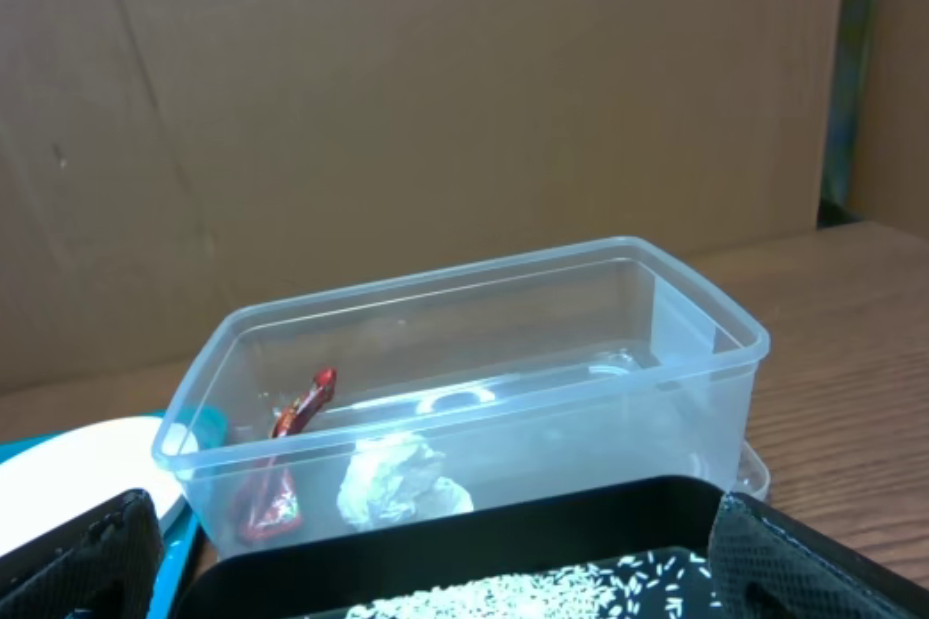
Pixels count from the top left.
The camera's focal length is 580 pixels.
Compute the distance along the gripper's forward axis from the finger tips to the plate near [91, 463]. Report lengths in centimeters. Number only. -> 28.4
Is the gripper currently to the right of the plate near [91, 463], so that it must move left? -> yes
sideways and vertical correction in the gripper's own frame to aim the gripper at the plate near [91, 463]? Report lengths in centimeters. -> left by 26.8, down by 22.3
